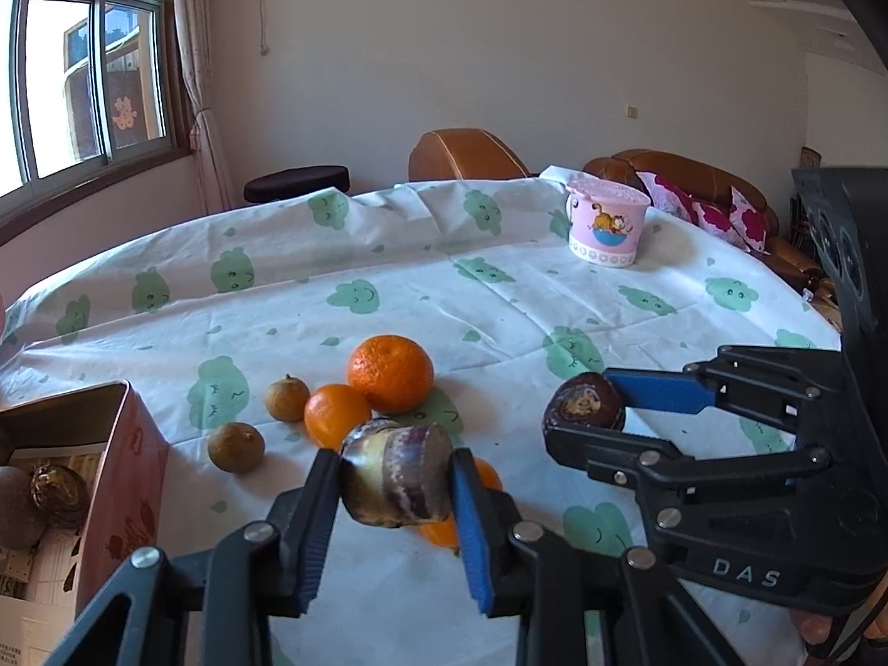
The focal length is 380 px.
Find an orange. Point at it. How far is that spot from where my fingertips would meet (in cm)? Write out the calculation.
Where the fingertips would meet: pixel (393, 462), depth ≈ 13.1 cm
Orange: pixel (389, 367), depth ≈ 19.5 cm
Forward = object depth − fingertip depth = 19.5 − 13.1 = 6.4 cm
Right of the fingertips ≈ -0.2 cm
Down from the fingertips ≈ -3.2 cm
Total distance = √(forward² + right² + down²) = √(6.4² + (-0.2)² + (-3.2)²) = 7.2 cm
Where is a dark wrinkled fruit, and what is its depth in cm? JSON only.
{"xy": [587, 399], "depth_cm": 14.7}
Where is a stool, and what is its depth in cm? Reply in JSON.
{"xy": [287, 184], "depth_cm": 175.5}
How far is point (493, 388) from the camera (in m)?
0.22
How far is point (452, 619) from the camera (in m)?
0.12
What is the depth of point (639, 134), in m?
1.98
